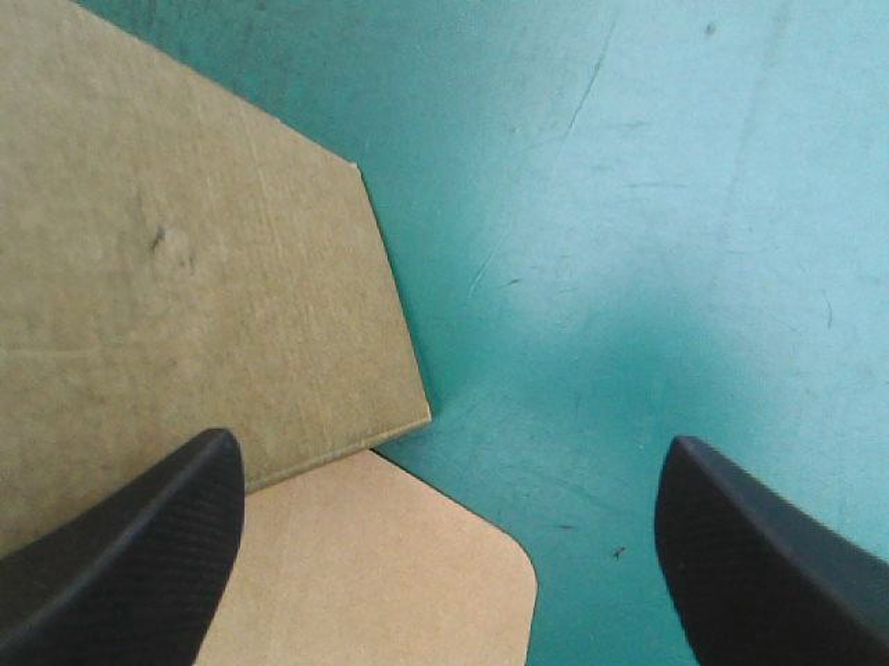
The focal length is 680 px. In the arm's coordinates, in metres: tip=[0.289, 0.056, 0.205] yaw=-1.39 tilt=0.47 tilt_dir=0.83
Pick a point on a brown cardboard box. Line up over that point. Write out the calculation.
Brown cardboard box: at (196, 278)
Going straight down, the gripper lands at: (549, 395)
Error right in the image ≈ -0.058 m
Error up in the image ≈ 0.036 m
Image right, in the arm's axes = (cos(yaw), sin(yaw)) = (cos(-1.39), sin(-1.39)) = (0.180, -0.984)
Image up, in the arm's axes = (-sin(yaw), cos(yaw)) = (0.984, 0.180)
Move = error right · image right + error up · image up = -0.058 · (0.180, -0.984) + 0.036 · (0.984, 0.180) = (0.025, 0.064) m
Goal = tip + move = (0.289, 0.056) + (0.025, 0.064) = (0.314, 0.120) m
Distance to move = √(0.025² + 0.064²) = 0.069 m
Lined up before moving (within 0.02 m)? 0.069 ≥ 0.02, so no
